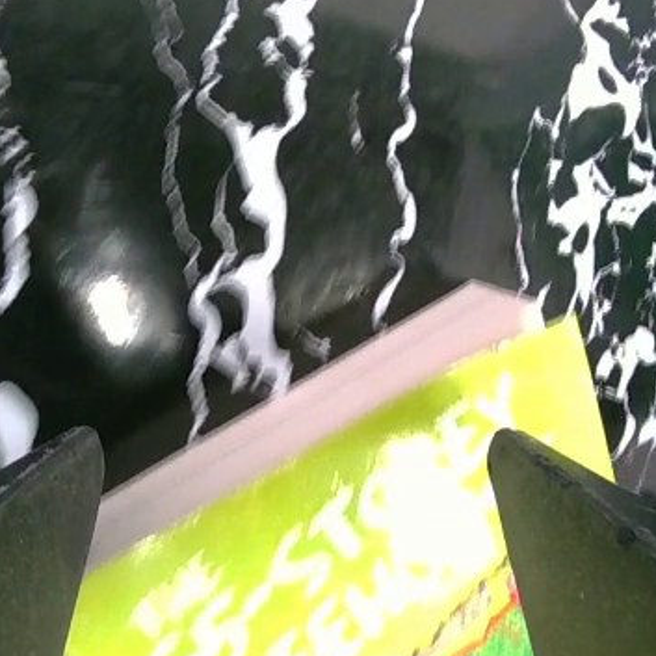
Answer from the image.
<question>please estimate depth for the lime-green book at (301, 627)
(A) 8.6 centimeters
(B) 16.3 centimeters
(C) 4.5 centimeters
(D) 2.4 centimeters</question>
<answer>B</answer>
